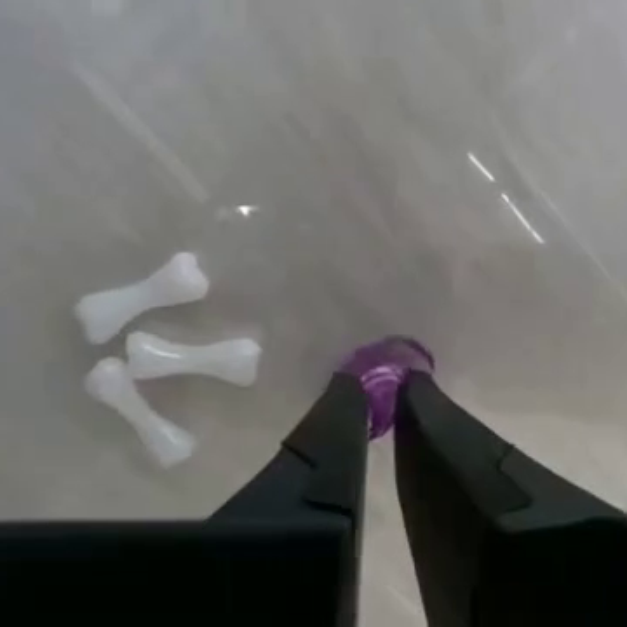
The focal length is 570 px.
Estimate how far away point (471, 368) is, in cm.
11.7
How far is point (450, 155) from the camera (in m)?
0.108
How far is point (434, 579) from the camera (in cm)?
8.1
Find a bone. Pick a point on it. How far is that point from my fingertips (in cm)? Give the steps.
Where the fingertips would meet: at (393, 404), depth ≈ 10.9 cm
Bone: at (176, 286), depth ≈ 11.0 cm
Ahead = object depth - fingertip depth = 11.0 - 10.9 = 0.1 cm
Right of the fingertips ≈ -4.2 cm
Down from the fingertips ≈ -2.3 cm
Distance = √(ahead² + right² + down²) = √(0.1² + (-4.2)² + (-2.3)²) = 4.8 cm
